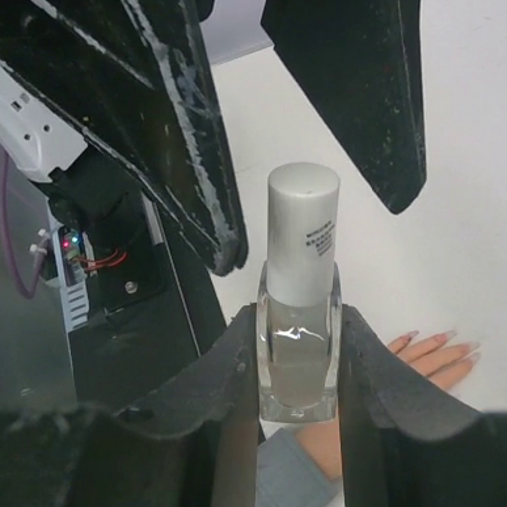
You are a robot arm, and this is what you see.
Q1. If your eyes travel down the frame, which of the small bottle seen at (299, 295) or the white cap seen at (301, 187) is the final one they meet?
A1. the small bottle

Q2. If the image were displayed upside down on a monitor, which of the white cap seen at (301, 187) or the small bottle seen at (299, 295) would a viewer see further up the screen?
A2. the small bottle

